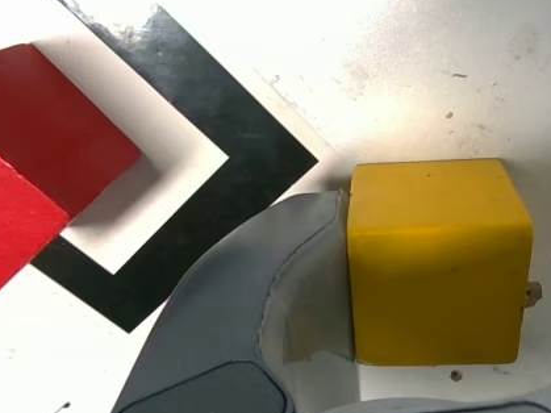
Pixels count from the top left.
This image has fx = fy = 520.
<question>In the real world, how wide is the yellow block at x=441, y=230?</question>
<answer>about 1.5 inches</answer>
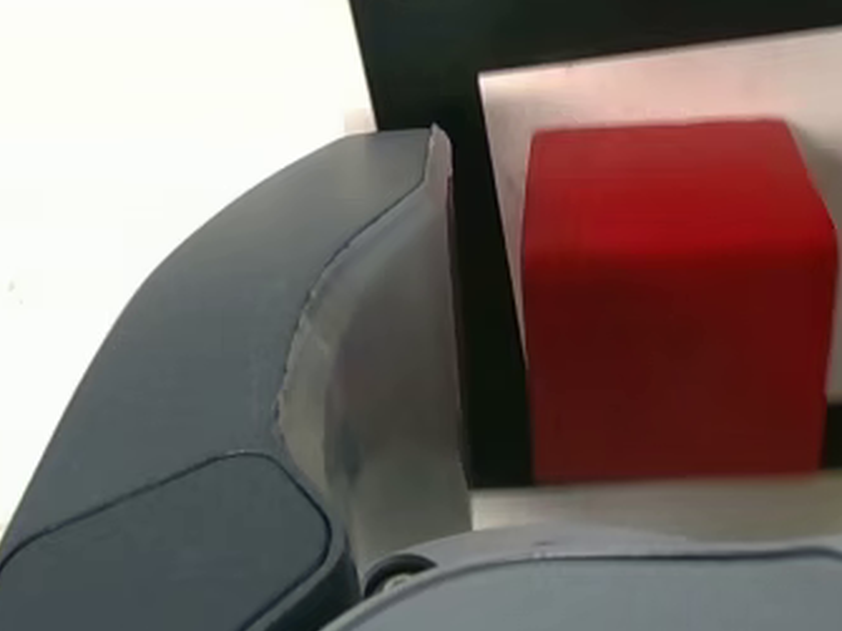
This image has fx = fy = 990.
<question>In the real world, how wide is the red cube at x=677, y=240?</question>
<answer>about 1.5 inches</answer>
